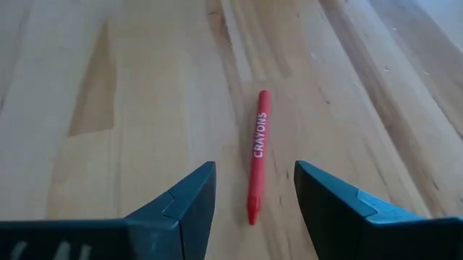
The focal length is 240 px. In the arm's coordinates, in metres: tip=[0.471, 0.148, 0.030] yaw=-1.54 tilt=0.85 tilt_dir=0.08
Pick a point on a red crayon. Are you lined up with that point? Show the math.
Red crayon: pixel (256, 153)
Going straight down, the gripper lands at: (257, 185)
Gap right in the picture ≈ 0.001 m
Gap up in the picture ≈ 0.020 m
Picture right, in the arm's axes = (cos(yaw), sin(yaw)) = (cos(-1.54), sin(-1.54)) = (0.031, -1.000)
Picture up, in the arm's axes = (-sin(yaw), cos(yaw)) = (1.000, 0.031)
Move = gap right * picture right + gap up * picture up = 0.001 * (0.031, -1.000) + 0.020 * (1.000, 0.031) = (0.020, 0.000) m
Target = tip + move = (0.471, 0.148) + (0.020, 0.000) = (0.491, 0.148) m
Distance to move = sqrt(0.020^2 + 0.000^2) = 0.02000 m
Lined up (within 0.02 m)? 0.02000 >= 0.02, so no
